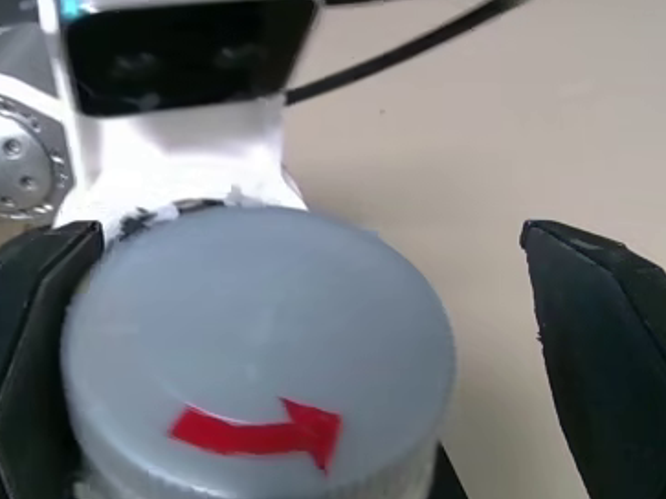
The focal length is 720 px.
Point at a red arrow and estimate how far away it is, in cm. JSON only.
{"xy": [252, 432], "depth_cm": 9.2}
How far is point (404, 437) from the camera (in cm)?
9.3
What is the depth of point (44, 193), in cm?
21.4
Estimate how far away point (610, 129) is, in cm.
49.3
